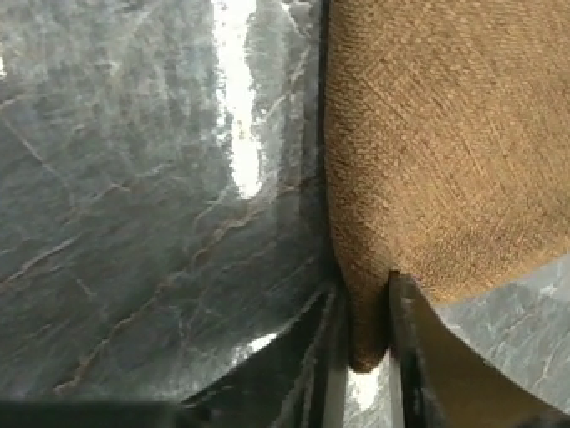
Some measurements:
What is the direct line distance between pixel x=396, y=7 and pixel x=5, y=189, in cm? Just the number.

7.5

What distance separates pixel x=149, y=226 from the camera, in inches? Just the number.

4.5

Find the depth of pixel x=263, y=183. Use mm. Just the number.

126

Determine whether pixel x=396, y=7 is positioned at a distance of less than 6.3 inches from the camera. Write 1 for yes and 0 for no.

1

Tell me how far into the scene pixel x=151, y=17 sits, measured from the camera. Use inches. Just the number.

4.0

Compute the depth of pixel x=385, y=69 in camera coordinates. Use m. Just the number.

0.127

